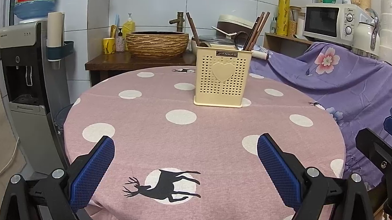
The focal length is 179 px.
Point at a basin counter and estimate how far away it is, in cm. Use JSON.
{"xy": [157, 43], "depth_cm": 90.3}
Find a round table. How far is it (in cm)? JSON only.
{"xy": [204, 150], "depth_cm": 29.8}
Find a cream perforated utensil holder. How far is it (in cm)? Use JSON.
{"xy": [222, 78], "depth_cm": 44.1}
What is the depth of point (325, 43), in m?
0.75
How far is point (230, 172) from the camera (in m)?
0.25
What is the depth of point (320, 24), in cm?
86.4
